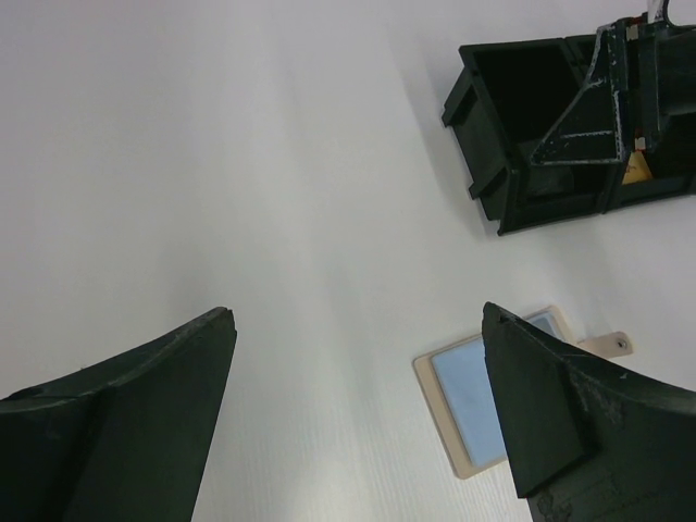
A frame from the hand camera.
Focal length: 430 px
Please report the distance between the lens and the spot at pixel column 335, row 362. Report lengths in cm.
36.7 cm
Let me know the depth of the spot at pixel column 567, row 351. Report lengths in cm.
9.9 cm
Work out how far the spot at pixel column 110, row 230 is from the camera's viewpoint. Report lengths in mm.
375 mm
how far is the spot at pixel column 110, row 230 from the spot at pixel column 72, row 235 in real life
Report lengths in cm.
3.1 cm
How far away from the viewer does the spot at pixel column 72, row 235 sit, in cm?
36.9 cm
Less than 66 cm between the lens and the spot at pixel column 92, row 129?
yes
